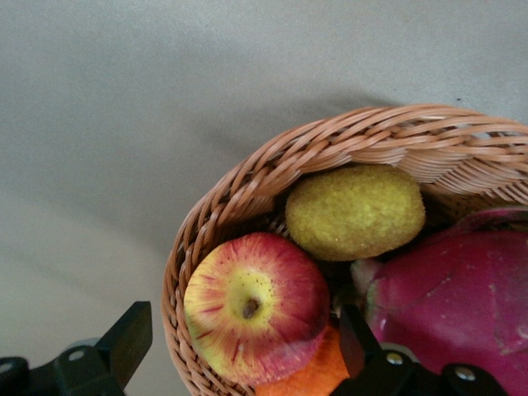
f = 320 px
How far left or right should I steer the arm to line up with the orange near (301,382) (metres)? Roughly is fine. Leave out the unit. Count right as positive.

+0.03

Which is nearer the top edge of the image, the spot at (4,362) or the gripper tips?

the gripper tips

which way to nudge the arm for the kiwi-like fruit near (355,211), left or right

right

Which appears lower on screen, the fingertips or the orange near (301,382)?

the orange near (301,382)

